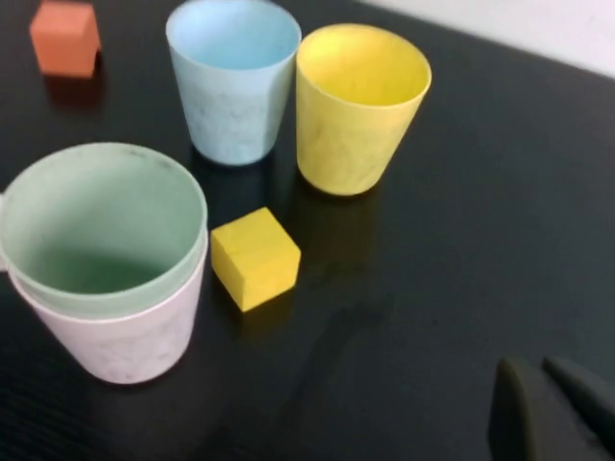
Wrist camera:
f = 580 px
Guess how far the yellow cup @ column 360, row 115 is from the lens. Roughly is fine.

32 centimetres

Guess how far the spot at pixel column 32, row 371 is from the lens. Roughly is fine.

29 centimetres

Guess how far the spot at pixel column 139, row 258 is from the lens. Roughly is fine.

30 centimetres

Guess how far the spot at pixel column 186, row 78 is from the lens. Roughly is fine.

34 centimetres

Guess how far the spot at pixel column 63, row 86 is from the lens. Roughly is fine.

42 centimetres

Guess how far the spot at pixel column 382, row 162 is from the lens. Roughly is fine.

37 centimetres

